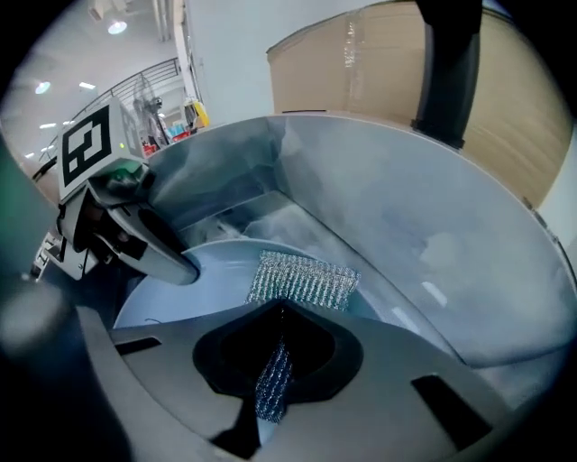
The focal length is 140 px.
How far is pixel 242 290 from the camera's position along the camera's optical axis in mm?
135

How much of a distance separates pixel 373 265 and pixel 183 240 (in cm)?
26.4

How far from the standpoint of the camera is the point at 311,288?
4.47 inches

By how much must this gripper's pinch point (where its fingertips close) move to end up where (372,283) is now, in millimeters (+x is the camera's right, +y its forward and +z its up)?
(97, 21, -4)

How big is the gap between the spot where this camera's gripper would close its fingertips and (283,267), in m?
0.027

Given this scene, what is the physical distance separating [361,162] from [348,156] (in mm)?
13

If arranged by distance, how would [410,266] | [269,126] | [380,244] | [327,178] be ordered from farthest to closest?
[269,126] > [327,178] > [380,244] > [410,266]

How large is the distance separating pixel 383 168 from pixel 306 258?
0.100 meters

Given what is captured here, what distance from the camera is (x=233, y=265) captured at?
0.469 feet

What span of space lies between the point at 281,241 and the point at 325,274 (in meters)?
0.075

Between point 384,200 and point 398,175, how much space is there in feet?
0.076

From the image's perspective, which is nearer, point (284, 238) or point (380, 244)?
point (380, 244)

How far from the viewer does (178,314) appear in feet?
0.384

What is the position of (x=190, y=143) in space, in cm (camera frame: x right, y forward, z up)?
(-12.5, 13.5, 11.1)

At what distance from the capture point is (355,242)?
5.68 inches

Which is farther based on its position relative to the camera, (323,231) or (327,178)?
(323,231)

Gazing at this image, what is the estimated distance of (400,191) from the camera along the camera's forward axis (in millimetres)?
78

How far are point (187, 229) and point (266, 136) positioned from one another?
19.6cm

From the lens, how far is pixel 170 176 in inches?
5.62

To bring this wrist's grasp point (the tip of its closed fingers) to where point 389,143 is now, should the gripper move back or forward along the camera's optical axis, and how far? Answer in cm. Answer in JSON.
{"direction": "back", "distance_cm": 3.9}

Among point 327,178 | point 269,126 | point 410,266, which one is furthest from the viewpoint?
point 269,126

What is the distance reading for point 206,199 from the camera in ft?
0.640

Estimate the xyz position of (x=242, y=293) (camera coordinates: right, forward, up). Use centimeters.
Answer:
(-4.9, 13.4, -6.7)

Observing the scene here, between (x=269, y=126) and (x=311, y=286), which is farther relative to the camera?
(x=269, y=126)

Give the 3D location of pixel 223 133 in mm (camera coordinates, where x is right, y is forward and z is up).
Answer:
(-88, 150, 131)

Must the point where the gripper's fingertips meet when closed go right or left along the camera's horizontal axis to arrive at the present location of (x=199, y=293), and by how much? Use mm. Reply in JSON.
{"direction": "left", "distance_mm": 90}

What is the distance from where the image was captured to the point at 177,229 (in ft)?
0.630
